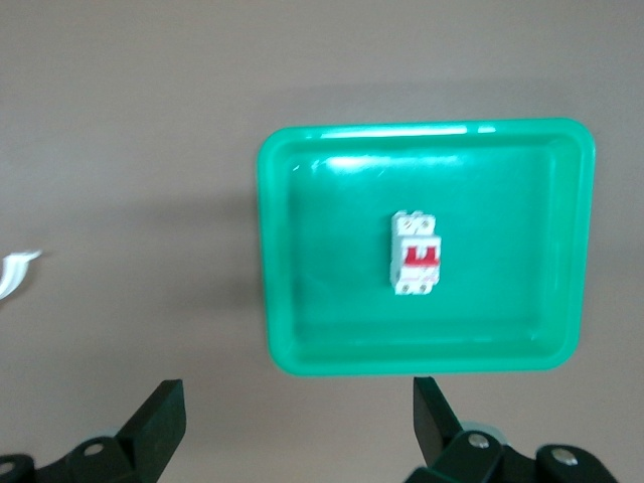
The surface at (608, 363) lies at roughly 446mm from the camera.
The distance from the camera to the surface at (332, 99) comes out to 401mm.
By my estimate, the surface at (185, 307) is 445mm from the camera.
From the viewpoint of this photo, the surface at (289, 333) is 437mm away.
